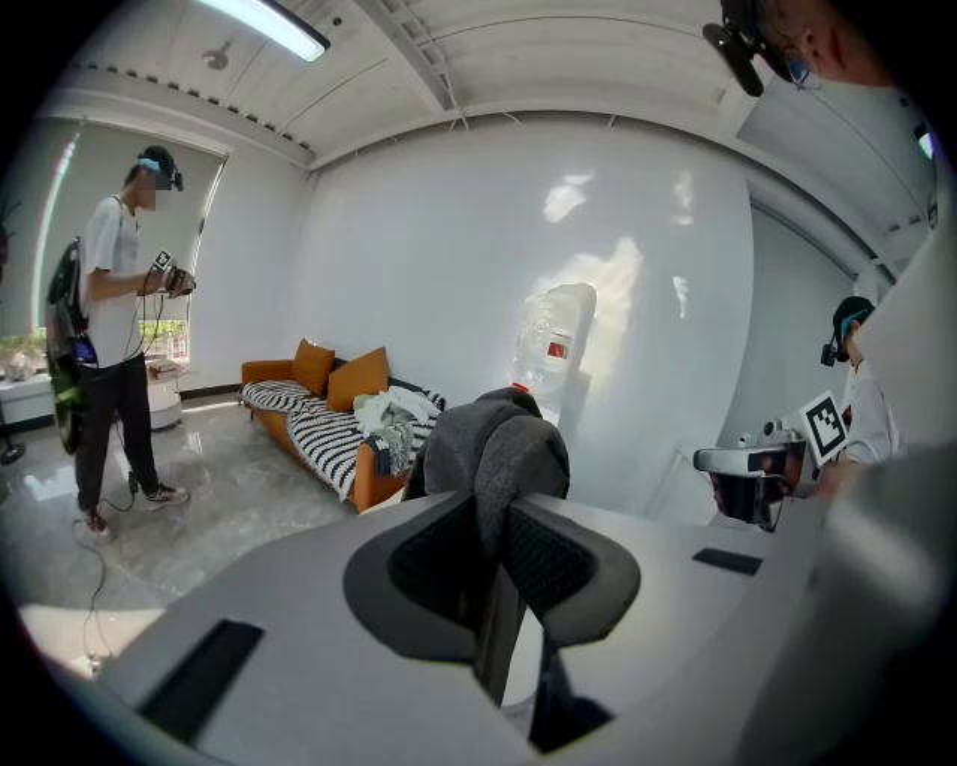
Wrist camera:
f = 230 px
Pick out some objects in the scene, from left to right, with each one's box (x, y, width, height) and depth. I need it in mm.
1. orange sofa: [241, 359, 166, 154], 858 mm
2. black white striped blanket: [286, 390, 160, 110], 1035 mm
3. orange cushion: [292, 340, 43, 55], 1560 mm
4. orange cushion: [327, 347, 62, 64], 1405 mm
5. plastic-wrapped white object: [510, 283, 87, 139], 902 mm

